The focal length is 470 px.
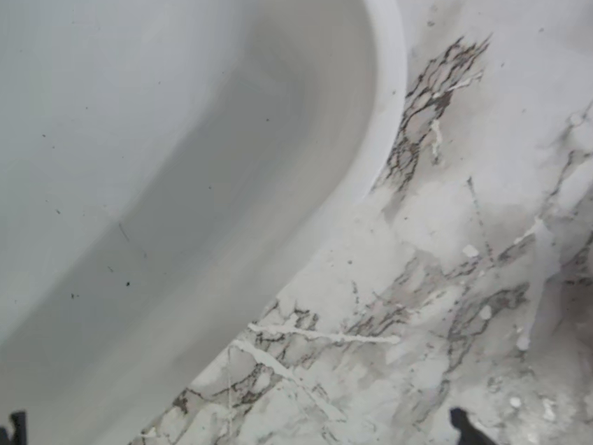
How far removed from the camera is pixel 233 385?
0.689 ft

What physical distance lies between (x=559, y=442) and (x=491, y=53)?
0.142 meters

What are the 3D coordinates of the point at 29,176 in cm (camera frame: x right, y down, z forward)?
(-12.4, -2.0, 20.0)

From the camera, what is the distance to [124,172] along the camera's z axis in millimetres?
198

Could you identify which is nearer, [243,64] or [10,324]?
[243,64]

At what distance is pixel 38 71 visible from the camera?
193 millimetres

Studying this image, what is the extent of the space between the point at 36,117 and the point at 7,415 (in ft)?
0.452

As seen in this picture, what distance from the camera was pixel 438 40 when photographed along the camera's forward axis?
0.606ft

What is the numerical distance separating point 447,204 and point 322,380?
85 mm

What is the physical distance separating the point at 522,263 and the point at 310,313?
82 mm

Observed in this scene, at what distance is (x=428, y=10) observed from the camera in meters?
0.183

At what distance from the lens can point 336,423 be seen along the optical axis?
20.9cm

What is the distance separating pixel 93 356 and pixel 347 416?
0.380 feet

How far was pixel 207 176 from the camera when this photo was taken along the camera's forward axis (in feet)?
0.645

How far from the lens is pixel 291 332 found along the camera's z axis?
205 mm

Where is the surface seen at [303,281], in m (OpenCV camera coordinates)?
(0.001, 0.023, 0.201)

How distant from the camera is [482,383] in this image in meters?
0.204

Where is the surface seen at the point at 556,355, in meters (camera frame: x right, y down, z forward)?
(0.096, 0.046, 0.201)

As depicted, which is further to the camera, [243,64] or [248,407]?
[248,407]

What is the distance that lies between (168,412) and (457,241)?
0.466 ft
